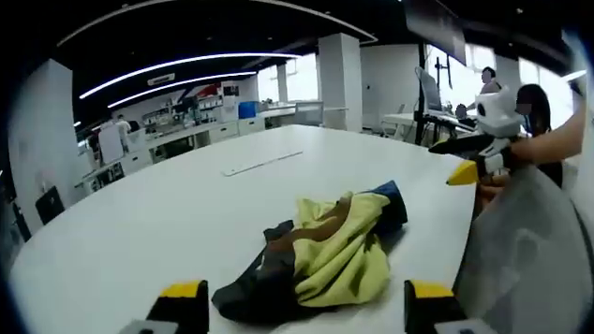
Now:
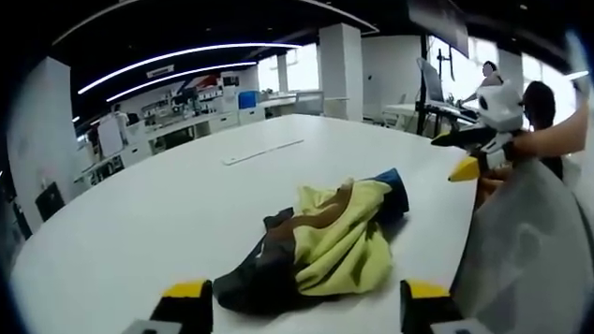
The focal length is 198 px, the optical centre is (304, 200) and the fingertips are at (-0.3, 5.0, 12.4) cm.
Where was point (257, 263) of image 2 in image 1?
[257, 275]
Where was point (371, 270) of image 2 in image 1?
[369, 282]
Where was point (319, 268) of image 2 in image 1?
[319, 280]
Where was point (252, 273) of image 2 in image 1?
[252, 285]
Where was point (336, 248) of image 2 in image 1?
[335, 260]
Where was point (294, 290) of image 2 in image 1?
[294, 301]
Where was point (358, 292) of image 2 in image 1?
[356, 303]
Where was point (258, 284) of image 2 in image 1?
[258, 296]
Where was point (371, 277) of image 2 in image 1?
[369, 288]
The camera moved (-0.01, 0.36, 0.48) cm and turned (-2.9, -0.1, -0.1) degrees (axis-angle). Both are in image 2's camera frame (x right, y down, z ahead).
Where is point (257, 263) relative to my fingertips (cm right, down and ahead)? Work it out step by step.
Same point in image 1: (257, 275)
Lens distortion: small
With the camera's turn undone = (257, 275) rotated by (2.9, 0.1, 0.1) degrees = (258, 264)
Shift in x = 258 − 257 = 1 px, too small to triangulate
Estimated depth ≈ 18.1 cm
Right of the camera ≈ -4.5 cm
Down from the camera ≈ 6.1 cm
Offset = (right, down, depth) − fingertips = (-4.5, 6.1, 18.1) − (-0.3, 5.0, 12.4) = (-4.2, 1.1, 5.7) cm
Between the fingers? no
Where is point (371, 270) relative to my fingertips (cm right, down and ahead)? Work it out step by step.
Same point in image 1: (369, 282)
Lens distortion: small
With the camera's turn undone = (369, 282) rotated by (2.9, 0.1, 0.1) degrees = (368, 271)
Shift in x = 368 − 371 = -3 px, too small to triangulate
Estimated depth ≈ 18.8 cm
Right of the camera ≈ 7.0 cm
Down from the camera ≈ 7.3 cm
Offset = (right, down, depth) − fingertips = (7.0, 7.3, 18.8) − (-0.3, 5.0, 12.4) = (7.3, 2.3, 6.4) cm
Between the fingers? no
